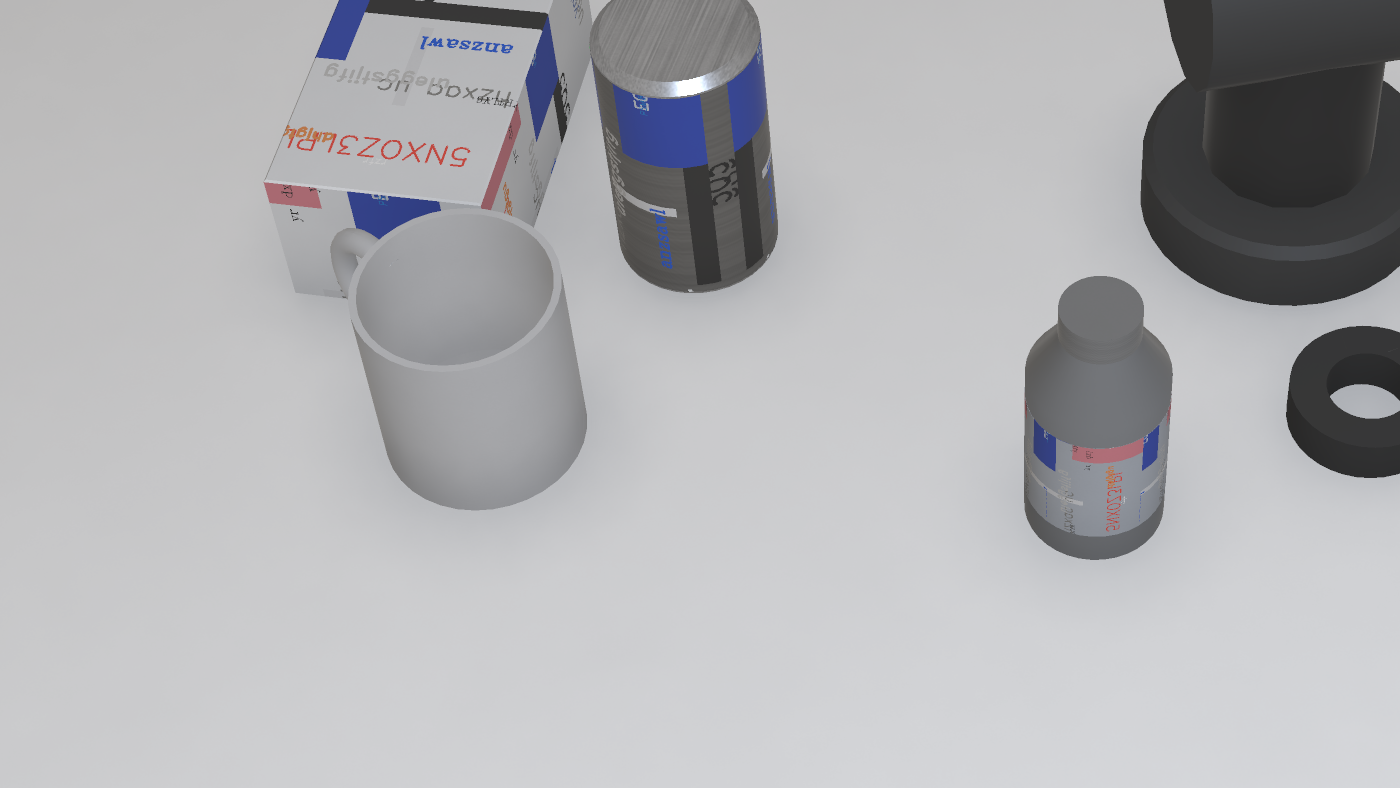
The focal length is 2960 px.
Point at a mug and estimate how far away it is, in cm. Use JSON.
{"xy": [462, 316], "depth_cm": 118.1}
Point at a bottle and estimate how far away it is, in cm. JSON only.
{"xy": [1096, 424], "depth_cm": 105.2}
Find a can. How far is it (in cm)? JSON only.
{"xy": [686, 139], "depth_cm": 113.8}
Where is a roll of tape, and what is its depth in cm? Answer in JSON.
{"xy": [1333, 425], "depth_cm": 112.1}
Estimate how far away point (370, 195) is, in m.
1.170
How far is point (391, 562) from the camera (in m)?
1.141
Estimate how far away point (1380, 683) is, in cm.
107.1
